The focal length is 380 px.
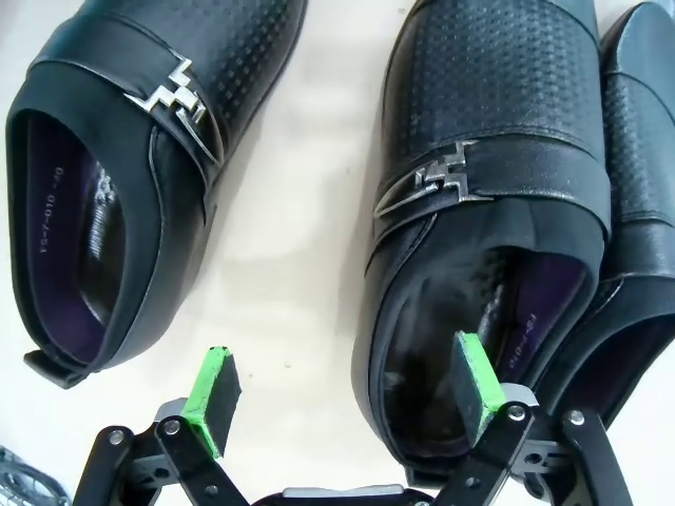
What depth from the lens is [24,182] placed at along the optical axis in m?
0.109

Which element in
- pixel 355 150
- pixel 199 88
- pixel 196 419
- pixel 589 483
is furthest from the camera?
pixel 355 150

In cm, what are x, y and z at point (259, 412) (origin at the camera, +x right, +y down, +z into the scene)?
(-5.2, 10.1, 24.2)

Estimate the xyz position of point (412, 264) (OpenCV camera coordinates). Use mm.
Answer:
(24, 0, 119)

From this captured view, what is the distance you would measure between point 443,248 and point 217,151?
0.085 m

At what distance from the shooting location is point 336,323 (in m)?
0.216

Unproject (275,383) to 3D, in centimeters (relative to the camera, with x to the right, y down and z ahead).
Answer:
(-3.9, 7.6, 23.3)

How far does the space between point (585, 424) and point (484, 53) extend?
130mm

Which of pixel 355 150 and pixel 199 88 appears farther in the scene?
pixel 355 150

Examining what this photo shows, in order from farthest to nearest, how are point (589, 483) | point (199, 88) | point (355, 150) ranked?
point (355, 150) > point (199, 88) > point (589, 483)

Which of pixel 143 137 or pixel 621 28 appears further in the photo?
pixel 621 28

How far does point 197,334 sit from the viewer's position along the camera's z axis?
221 millimetres

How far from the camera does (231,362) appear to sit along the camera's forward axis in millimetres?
132

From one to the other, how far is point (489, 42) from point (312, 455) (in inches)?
10.84

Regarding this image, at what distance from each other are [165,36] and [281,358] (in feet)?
0.602

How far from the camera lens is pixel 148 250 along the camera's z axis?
0.402 ft

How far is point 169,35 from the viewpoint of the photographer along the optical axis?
10.1cm

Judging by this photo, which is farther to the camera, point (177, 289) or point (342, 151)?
point (342, 151)

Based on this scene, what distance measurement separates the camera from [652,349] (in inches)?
5.17

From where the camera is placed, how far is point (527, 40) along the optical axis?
11.7 cm

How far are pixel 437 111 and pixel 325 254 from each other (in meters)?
0.098

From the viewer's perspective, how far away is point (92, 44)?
8.6 centimetres

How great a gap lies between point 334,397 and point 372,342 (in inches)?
4.78
